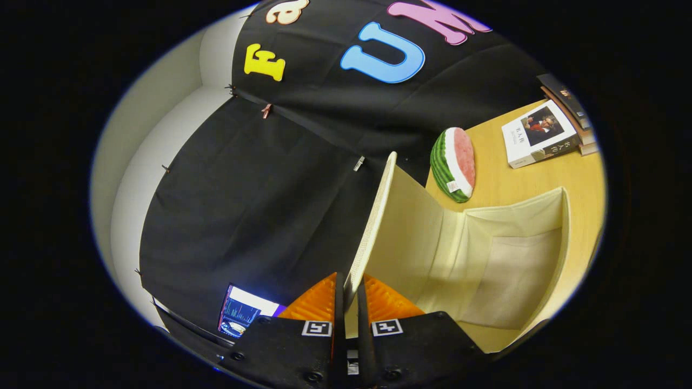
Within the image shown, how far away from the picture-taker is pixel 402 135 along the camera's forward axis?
32.55 inches

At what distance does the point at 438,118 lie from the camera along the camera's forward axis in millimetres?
644

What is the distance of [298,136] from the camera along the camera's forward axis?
37.58 inches

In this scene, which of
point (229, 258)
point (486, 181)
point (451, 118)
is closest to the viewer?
point (486, 181)

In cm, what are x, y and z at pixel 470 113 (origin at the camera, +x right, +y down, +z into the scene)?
(50.3, -42.6, 52.7)

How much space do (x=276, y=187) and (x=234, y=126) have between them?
1.902 ft

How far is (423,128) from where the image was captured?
73.2 cm

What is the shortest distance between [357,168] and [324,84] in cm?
57.9

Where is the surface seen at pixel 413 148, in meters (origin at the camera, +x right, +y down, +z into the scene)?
(0.335, -0.323, 0.870)

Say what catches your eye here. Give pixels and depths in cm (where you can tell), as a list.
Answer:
- book (537, 135)
- cream storage box (519, 259)
- wooden table (508, 186)
- lid (373, 216)
- watermelon slice toy (454, 164): 44.0 cm
- lit screen (243, 313): 63.2 cm

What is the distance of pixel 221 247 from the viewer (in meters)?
0.776

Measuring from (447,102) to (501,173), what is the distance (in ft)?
1.386

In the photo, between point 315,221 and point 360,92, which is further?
point 315,221

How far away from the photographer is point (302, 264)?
2.904 feet

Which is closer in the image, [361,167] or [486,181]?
[486,181]

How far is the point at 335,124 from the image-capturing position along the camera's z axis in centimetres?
91.1

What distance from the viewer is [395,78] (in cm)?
54.8

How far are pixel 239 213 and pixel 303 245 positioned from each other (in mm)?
403
